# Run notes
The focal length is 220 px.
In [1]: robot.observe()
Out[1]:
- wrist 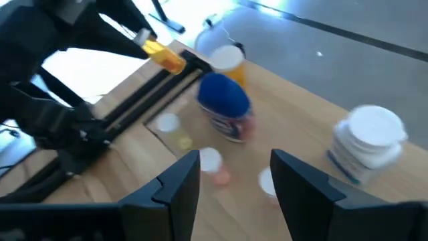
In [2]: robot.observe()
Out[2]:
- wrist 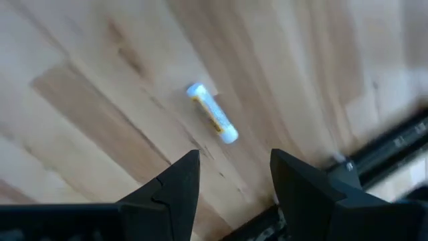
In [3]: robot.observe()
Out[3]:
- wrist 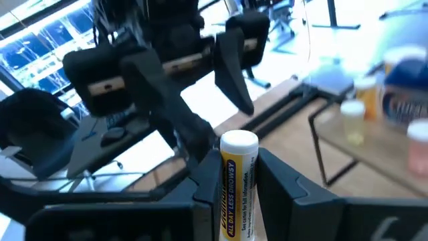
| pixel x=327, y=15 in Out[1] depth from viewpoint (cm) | 182.5 |
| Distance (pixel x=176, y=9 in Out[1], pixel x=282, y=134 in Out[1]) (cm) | 270.9 |
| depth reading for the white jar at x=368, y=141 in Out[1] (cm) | 17.1 |
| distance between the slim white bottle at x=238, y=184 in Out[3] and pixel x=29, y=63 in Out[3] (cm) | 380.5 |
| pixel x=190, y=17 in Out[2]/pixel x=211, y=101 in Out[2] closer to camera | pixel x=190, y=17 in Out[2] |
